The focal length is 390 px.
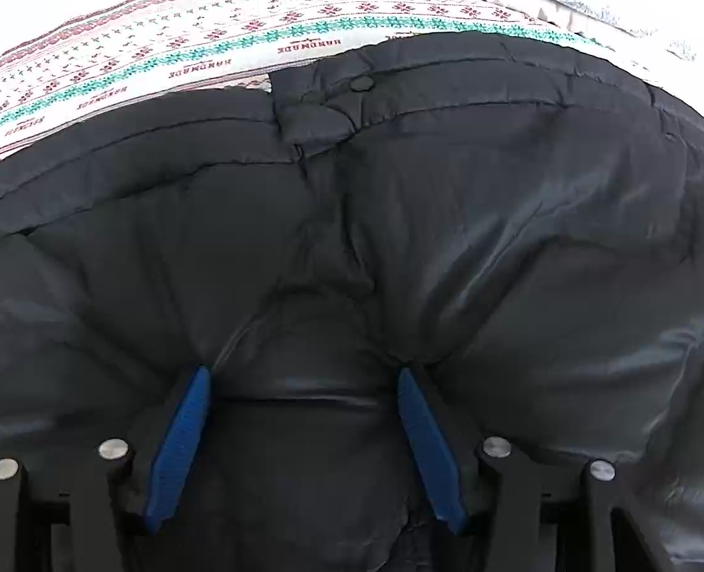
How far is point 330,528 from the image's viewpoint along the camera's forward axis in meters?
0.093

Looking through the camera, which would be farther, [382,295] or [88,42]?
[88,42]

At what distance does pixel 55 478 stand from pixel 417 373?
0.094m

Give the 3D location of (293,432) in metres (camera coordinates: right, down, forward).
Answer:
(-0.016, 0.042, 0.106)

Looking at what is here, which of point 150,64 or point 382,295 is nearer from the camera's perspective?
point 382,295

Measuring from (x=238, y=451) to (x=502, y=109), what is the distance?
0.158 meters

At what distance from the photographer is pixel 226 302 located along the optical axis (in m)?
0.114

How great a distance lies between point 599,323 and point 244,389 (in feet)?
0.382

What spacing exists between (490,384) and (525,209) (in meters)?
0.059

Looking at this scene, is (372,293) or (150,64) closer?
(372,293)

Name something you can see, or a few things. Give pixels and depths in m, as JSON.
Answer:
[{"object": "patterned bedspread", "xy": [203, 49], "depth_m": 0.224}, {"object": "black puffer jacket", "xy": [442, 234], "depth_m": 0.120}]

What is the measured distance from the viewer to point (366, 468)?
0.103 m

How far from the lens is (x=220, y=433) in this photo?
107 mm

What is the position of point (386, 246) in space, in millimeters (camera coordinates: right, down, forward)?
(11, -12, 120)

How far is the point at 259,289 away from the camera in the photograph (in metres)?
0.117

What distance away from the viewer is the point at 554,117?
5.58 inches

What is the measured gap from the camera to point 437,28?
0.242 m

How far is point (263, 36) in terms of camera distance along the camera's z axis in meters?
0.229
